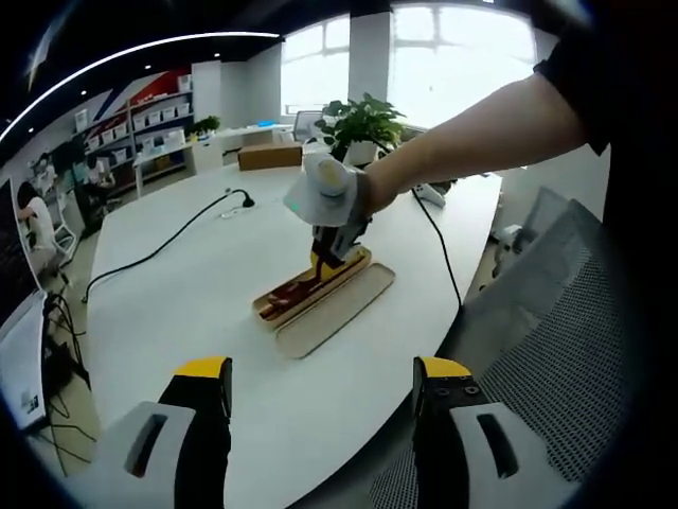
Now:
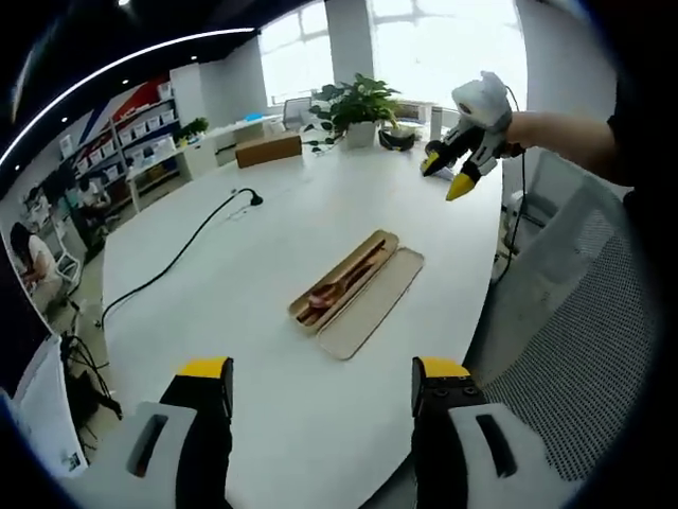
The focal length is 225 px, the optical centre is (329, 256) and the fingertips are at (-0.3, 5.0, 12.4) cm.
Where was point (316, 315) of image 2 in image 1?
[277, 313]
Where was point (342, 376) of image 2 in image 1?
[295, 375]
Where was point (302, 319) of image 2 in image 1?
[265, 315]
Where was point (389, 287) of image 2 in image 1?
[354, 298]
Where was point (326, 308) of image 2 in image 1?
[288, 307]
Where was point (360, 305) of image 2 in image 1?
[322, 311]
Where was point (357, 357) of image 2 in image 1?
[311, 358]
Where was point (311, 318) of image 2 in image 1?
[273, 315]
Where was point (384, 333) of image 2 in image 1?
[342, 339]
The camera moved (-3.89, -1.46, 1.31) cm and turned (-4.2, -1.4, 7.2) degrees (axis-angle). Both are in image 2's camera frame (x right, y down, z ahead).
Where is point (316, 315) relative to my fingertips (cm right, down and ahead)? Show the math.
Same point in image 1: (277, 313)
Lens distortion: small
Without the rotation = (277, 313) rotated by (4.2, 1.4, -7.2) degrees = (290, 301)
Shift in x = 290 - 316 = -26 px
Pixels from centre = 290 - 329 = -39 px
Depth = (focal length · move right - pixels from centre · move ahead) / shift = (225 · (-3.89) - (-39) · 1.31) / (-26) = (-875.25 - (-51.09)) / (-26) = -824.16 / (-26) = 31.7 cm
Right of the camera ≈ -2.0 cm
Down from the camera ≈ 8.5 cm
From the fingertips = (right, down, depth) - fingertips = (-2.0, 8.5, 31.7) - (-0.3, 5.0, 12.4) = (-1.7, 3.5, 19.3) cm
Between the fingers? no
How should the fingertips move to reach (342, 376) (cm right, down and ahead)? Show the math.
Same point in image 1: (295, 375)
Lens distortion: too large to triangulate
Depth by eye ≈ 25.0 cm
Right of the camera ≈ 1.6 cm
Down from the camera ≈ 14.9 cm
From the fingertips = (right, down, depth) - fingertips = (1.6, 14.9, 25.0) - (-0.3, 5.0, 12.4) = (1.9, 9.9, 12.6) cm
Between the fingers? no
